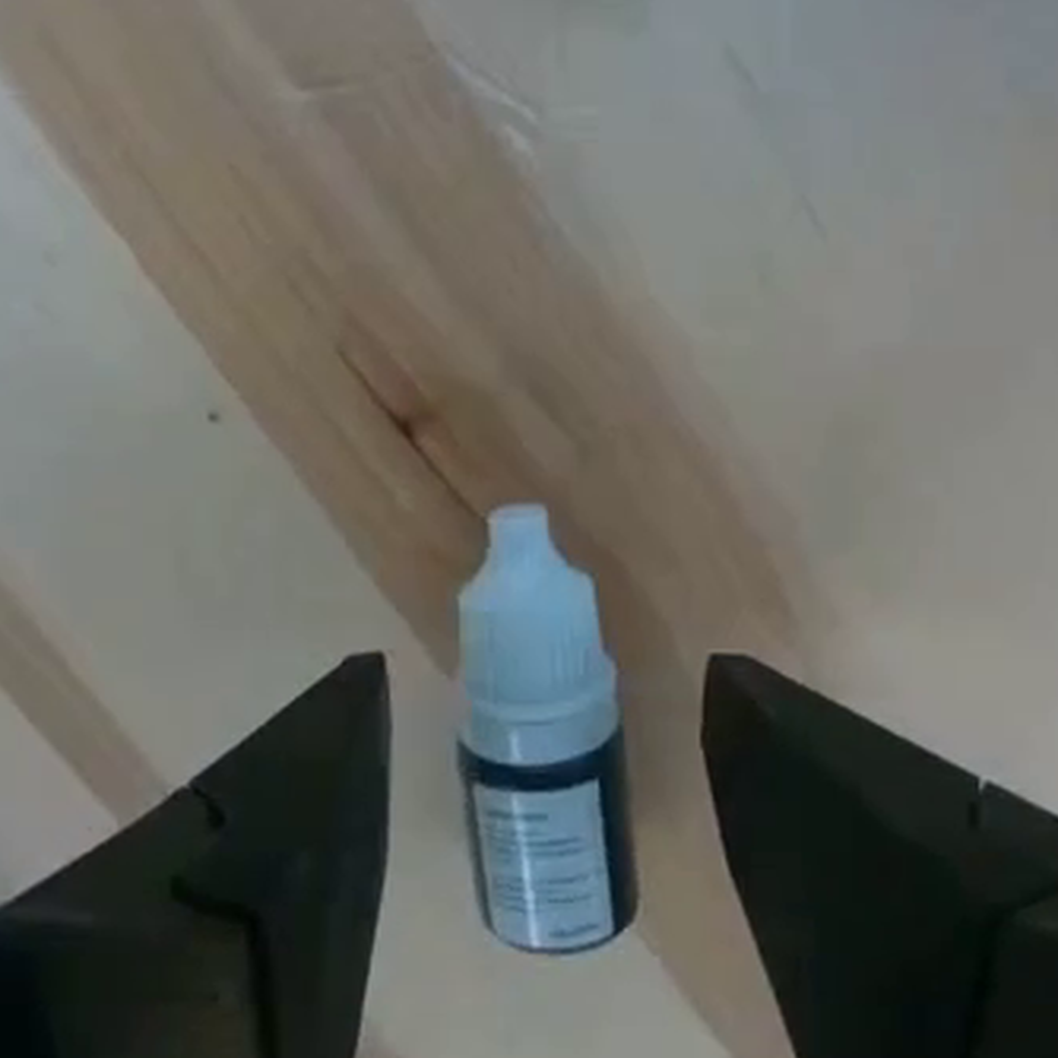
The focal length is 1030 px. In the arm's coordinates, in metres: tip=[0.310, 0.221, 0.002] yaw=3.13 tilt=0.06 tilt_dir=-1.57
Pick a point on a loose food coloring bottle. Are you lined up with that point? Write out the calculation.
Loose food coloring bottle: pixel (540, 793)
Spot straight below the gripper: (549, 689)
Error right in the picture ≈ -0.001 m
Error up in the picture ≈ -0.011 m
Picture right, in the arm's axes = (cos(yaw), sin(yaw)) = (cos(3.13), sin(3.13)) = (-1.000, 0.012)
Picture up, in the arm's axes = (-sin(yaw), cos(yaw)) = (-0.012, -1.000)
Move = error right · picture right + error up · picture up = -0.001 · (-1.000, 0.012) + (-0.011) · (-0.012, -1.000) = (0.001, 0.011) m
Goal = tip + move = (0.310, 0.221) + (0.001, 0.011) = (0.311, 0.232) m
Length of the move = √(0.001² + 0.011²) = 0.011 m
Lined up (within 0.02 m)? 0.011 < 0.02, so yes
